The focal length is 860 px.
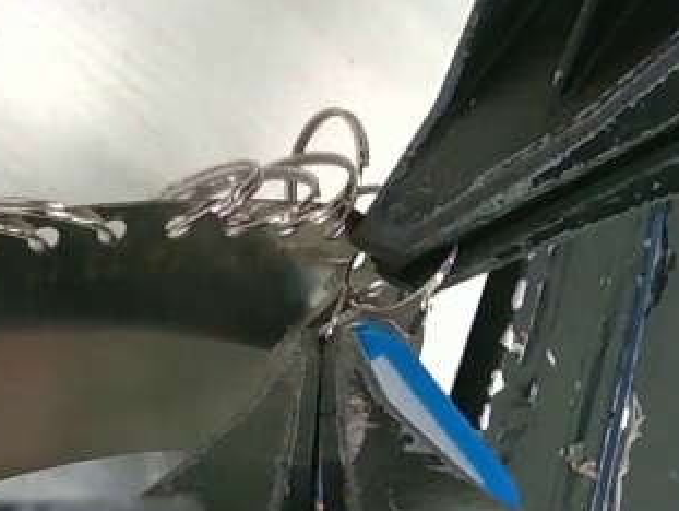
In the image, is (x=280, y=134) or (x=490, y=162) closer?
(x=490, y=162)

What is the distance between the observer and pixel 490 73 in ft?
0.467

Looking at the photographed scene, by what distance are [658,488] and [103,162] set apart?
9.06 inches

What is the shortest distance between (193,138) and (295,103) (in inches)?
1.48

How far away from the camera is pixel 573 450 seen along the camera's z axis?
29.3 cm

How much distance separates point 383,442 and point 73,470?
106mm

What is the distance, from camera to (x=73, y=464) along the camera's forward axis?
0.177 m

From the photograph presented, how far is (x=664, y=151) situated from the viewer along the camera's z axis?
119 mm

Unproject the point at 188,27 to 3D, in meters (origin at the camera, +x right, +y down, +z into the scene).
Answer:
(-0.042, -0.064, 0.235)

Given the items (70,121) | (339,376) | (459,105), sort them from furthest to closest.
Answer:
(70,121) → (459,105) → (339,376)

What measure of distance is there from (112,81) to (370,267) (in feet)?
0.349

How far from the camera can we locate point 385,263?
0.441ft

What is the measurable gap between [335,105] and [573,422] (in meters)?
0.137

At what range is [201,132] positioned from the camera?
23.2cm

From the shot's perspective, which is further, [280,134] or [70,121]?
[280,134]

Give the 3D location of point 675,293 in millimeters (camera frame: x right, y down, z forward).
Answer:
(135, 15, 343)

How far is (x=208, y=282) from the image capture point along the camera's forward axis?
0.170 metres

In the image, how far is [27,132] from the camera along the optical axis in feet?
0.666

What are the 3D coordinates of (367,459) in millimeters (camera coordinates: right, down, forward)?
(3, 21, 89)

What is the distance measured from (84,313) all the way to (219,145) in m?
0.081

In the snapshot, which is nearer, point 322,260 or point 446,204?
point 446,204

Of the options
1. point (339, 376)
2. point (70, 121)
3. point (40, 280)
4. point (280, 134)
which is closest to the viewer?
point (339, 376)

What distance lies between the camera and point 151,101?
0.224 metres
